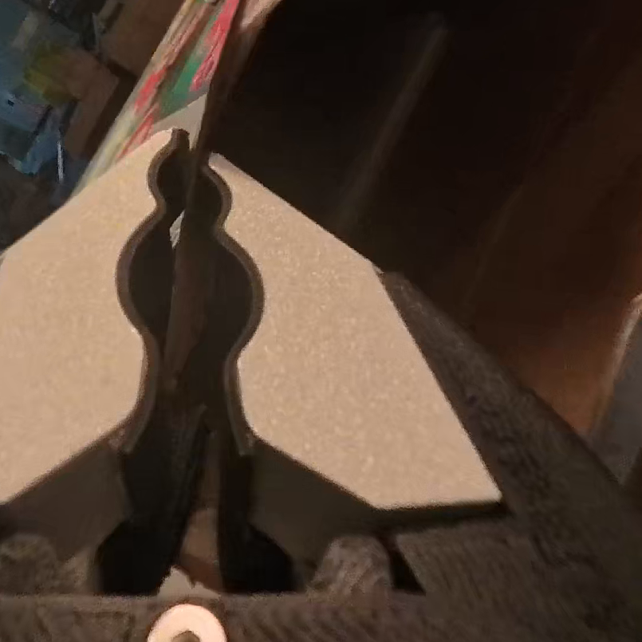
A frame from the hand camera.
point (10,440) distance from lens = 6.8 cm
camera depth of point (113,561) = 20.0 cm
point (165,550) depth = 20.7 cm
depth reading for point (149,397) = 7.6 cm
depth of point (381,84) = 20.3 cm
